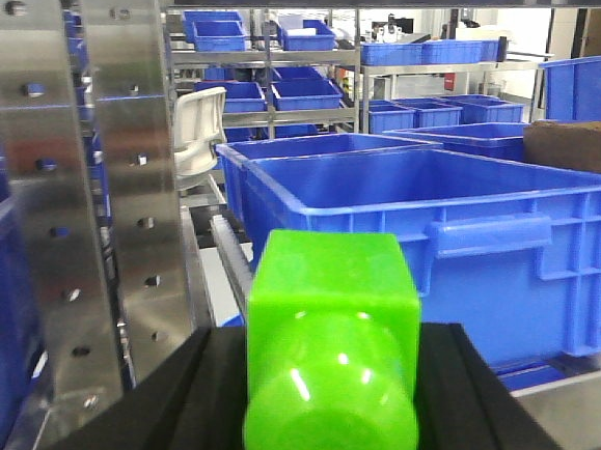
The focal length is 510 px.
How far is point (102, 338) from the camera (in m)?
0.37
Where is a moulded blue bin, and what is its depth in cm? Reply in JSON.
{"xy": [488, 225], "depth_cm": 40.1}
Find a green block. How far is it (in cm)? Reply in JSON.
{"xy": [332, 299], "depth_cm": 8.8}
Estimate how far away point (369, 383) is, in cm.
7.9
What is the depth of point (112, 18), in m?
0.31
